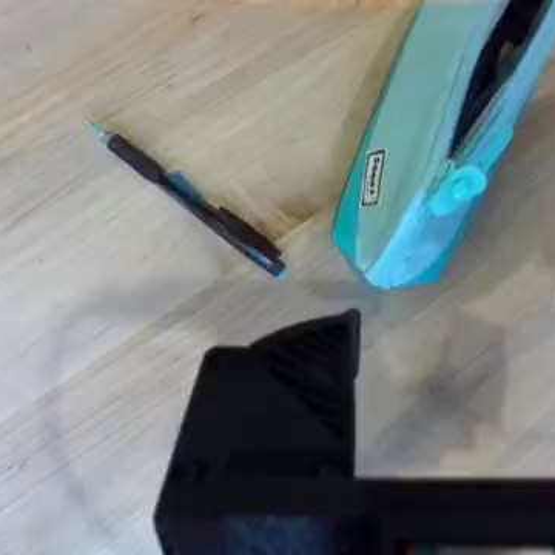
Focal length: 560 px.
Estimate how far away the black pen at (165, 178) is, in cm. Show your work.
True size ≈ 14.7 cm
Edges: (89, 121), (284, 267)
Apparent size = √((284 - 89)² + (267 - 121)²) = 244 px
Depth = focal length · true size / apparent size = 560 · 14.7 / 244 = 33.7 cm
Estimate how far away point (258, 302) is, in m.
0.353
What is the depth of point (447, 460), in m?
0.369
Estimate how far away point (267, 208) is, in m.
0.360
